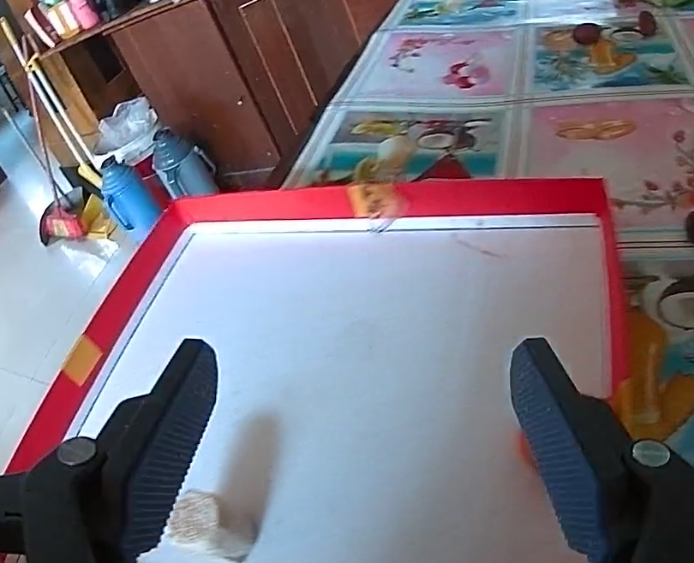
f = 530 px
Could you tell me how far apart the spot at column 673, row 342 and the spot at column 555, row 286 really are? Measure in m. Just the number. 0.062
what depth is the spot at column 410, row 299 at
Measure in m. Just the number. 0.251
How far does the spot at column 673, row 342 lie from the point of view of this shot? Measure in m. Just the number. 0.197
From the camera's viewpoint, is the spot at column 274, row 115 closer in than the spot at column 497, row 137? nope
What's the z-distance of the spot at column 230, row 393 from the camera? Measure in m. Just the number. 0.244
